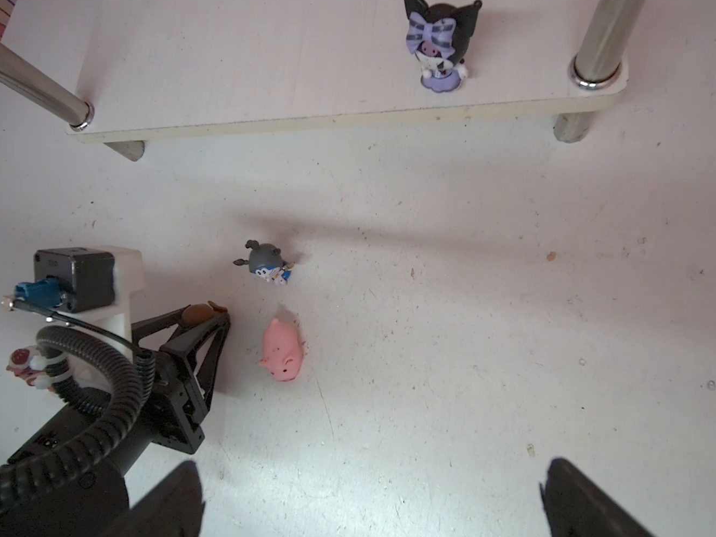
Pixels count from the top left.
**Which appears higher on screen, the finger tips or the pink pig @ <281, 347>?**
the pink pig @ <281, 347>

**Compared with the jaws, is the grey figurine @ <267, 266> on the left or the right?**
left

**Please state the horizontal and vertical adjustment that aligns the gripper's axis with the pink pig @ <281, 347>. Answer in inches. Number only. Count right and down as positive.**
(-3.0, 4.0)

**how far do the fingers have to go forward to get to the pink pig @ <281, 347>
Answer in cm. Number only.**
18.7

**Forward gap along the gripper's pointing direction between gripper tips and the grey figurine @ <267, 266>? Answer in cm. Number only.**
22.1

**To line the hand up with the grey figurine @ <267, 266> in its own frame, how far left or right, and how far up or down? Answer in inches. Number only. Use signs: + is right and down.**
(-3.6, 1.9)

